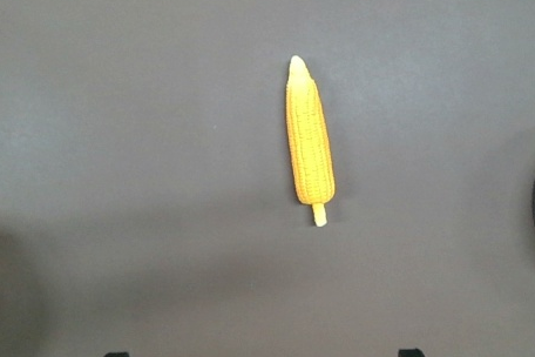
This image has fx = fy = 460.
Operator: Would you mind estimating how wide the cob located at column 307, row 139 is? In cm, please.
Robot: 4.9 cm
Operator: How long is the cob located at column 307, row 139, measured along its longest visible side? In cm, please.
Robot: 21.3 cm
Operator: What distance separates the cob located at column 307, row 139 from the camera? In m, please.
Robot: 0.546 m
